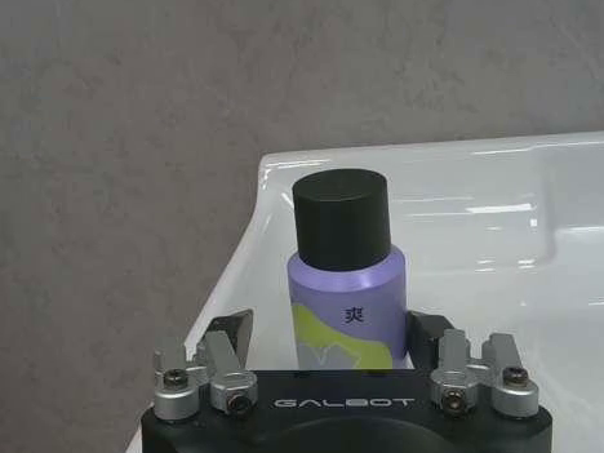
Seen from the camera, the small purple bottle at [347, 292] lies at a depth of 0.17 m.
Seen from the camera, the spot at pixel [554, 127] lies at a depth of 0.38 m.
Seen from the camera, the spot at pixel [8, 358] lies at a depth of 0.55 m.
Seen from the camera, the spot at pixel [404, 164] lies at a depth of 0.38 m.
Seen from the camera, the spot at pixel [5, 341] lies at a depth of 0.55 m.
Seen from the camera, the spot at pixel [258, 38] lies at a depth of 0.38 m.
